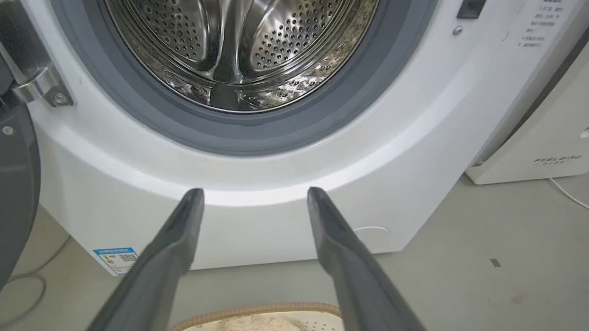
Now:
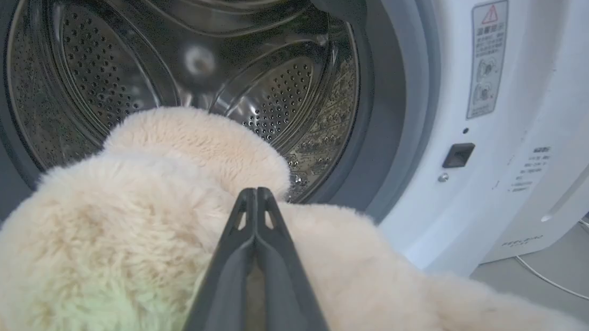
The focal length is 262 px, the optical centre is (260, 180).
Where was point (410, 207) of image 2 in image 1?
[425, 65]
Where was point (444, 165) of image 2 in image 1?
[458, 16]
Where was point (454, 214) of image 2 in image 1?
[467, 74]
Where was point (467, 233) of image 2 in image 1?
[478, 92]
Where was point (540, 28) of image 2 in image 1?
out of view
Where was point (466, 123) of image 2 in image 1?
out of view
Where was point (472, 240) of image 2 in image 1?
[483, 102]
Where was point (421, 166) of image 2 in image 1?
[435, 17]
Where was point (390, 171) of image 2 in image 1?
[405, 19]
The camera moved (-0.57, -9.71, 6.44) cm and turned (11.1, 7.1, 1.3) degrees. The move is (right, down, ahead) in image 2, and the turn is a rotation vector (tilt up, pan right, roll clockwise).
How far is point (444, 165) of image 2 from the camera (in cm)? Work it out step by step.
Match in image 1: (458, 16)
Lens distortion: too large to triangulate
Estimated depth ~ 22.4 cm
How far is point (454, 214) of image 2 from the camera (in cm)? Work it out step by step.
Match in image 1: (467, 74)
Lens distortion: too large to triangulate
Estimated depth ~ 25.4 cm
